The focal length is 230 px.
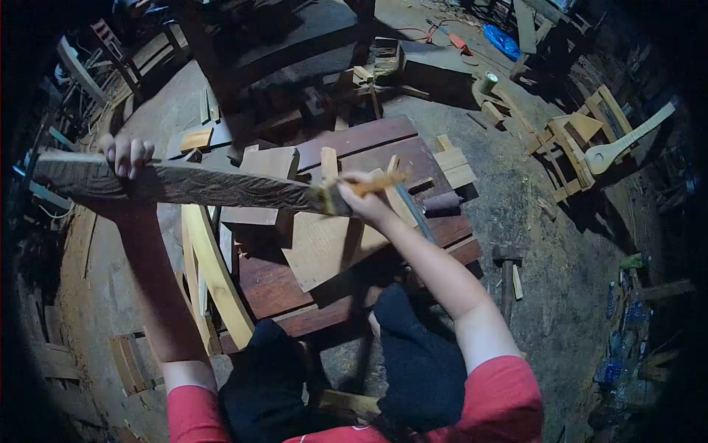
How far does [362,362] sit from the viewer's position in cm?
57.9

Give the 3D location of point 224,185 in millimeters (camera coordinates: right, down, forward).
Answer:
(-152, -47, 227)

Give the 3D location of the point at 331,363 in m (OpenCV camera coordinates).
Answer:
(-0.071, 0.405, 0.580)

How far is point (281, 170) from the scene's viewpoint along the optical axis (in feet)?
1.733

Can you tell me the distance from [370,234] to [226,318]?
0.409 m

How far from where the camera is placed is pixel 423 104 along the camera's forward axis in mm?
810

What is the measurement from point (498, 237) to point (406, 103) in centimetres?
63.2

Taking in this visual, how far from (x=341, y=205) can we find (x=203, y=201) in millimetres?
238

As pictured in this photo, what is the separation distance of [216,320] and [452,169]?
0.871 metres

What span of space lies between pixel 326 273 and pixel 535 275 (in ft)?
2.567

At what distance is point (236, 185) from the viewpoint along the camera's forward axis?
24.4 centimetres

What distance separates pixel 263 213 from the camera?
1.562 ft

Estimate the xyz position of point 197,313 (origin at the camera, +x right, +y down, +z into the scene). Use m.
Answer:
(-0.443, 0.243, 0.485)

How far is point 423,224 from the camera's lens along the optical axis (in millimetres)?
588

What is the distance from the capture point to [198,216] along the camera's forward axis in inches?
20.03

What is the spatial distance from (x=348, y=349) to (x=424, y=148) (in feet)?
2.145

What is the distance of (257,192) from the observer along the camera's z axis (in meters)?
0.274

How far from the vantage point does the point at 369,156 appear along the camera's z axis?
653 millimetres
